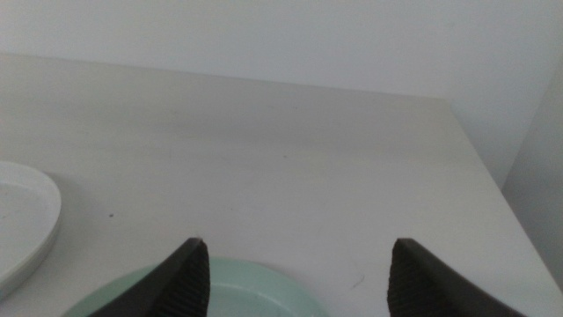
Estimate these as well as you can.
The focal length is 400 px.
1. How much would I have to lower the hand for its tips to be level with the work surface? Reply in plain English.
The tips are 15.2 centimetres up.
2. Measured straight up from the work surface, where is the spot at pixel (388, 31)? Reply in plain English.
It's 8.9 centimetres up.
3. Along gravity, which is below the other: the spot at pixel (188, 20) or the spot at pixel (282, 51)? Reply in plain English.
It's the spot at pixel (282, 51).
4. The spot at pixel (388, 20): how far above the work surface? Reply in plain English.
It's 10.4 centimetres up.
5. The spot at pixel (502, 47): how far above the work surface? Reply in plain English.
It's 8.3 centimetres up.
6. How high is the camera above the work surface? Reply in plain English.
The camera is at 24.2 centimetres.
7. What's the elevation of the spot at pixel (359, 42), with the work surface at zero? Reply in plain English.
Its height is 6.9 centimetres.
